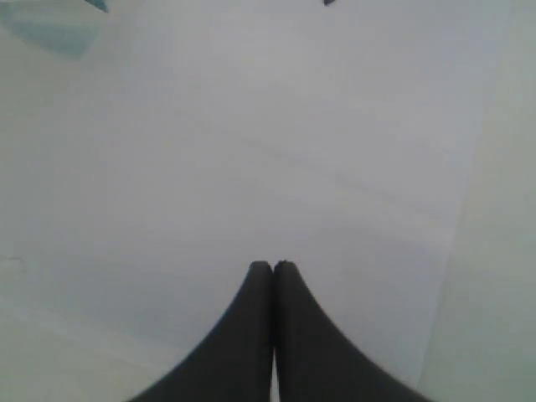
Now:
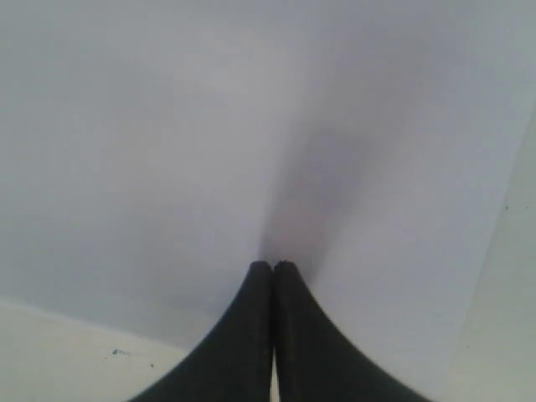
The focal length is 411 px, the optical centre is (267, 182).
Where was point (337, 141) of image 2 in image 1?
[331, 250]
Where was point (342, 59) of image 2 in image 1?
[335, 199]
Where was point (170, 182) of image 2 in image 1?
[220, 269]
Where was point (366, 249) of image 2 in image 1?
[352, 327]
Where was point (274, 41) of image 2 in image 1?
[293, 186]
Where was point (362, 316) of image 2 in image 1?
hidden
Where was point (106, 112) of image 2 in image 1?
[185, 221]
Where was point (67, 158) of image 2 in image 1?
[155, 249]
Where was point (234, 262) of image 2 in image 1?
hidden
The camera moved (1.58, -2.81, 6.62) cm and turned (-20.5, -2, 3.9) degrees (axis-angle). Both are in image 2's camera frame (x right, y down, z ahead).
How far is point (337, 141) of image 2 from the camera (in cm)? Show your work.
Same point in image 1: (331, 250)
Lens distortion: small
Without the rotation = (331, 250) rotated by (20.5, 2, -3.9) degrees = (346, 96)
Parallax in y = 96 - 141 = -45 px
Pixels from centre = 96 - 182 = -86 px
Depth = (focal length · move down - pixels from centre · move ahead) / parallax = (411 · (-2.81) - (-86) · 6.62) / (-45) = (-1154.91 - (-569.32)) / (-45) = -585.59 / (-45) = 13.0 cm
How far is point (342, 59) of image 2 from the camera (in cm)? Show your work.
Same point in image 1: (335, 199)
Lens distortion: small
Without the rotation = (335, 199) rotated by (20.5, 2, -3.9) degrees = (350, 41)
Parallax in y = 41 - 59 = -18 px
Pixels from centre = 41 - 182 = -141 px
Depth = (focal length · move down - pixels from centre · move ahead) / parallax = (411 · (-2.81) - (-141) · 6.62) / (-18) = (-1154.91 - (-933.42)) / (-18) = -221.49 / (-18) = 12.3 cm
